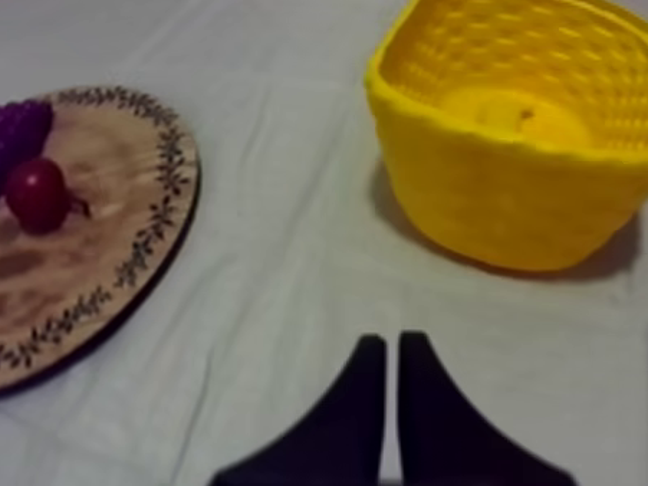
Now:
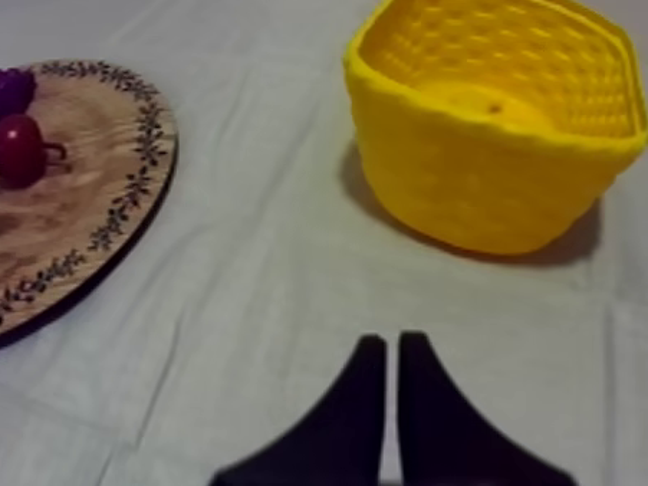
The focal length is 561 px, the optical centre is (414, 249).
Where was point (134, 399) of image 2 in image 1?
[167, 438]
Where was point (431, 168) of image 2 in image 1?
[462, 189]
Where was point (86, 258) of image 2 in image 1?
[113, 294]
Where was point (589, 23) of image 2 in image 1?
[618, 21]
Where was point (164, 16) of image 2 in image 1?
[182, 34]
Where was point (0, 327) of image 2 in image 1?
[29, 368]
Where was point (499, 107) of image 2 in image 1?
[530, 112]
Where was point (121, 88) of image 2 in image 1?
[140, 114]
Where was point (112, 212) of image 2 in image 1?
[137, 245]
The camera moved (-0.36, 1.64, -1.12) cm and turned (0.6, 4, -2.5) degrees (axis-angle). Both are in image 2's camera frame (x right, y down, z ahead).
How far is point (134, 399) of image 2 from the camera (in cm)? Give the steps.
Match in image 1: (167, 438)
Lens distortion: too large to triangulate
Depth by eye: about 25.2 cm
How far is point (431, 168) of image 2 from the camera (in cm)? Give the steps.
Match in image 1: (462, 189)
Lens distortion: small
With the camera's turn undone = (462, 189) rotated by (-0.6, -4, 2.5) degrees = (425, 196)
Disparity in y = 196 - 168 = 28 px
Pixels from centre = 196 - 249 = -53 px
Depth = (focal length * move down - pixels from centre * move ahead) / disparity = (561 * 1.64 - (-53) * (-1.12)) / 28 = (920.04 - 59.36) / 28 = 860.68 / 28 = 30.7 cm
